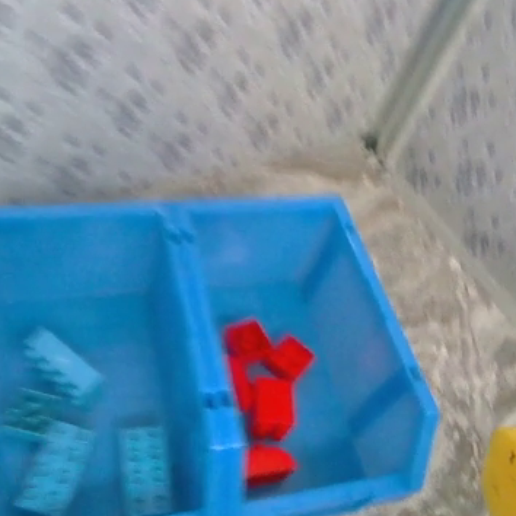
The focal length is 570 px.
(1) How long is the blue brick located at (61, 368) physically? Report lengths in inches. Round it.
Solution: 3
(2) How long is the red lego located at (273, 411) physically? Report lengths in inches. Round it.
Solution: 2
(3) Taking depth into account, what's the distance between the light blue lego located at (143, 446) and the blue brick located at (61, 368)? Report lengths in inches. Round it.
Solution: 3
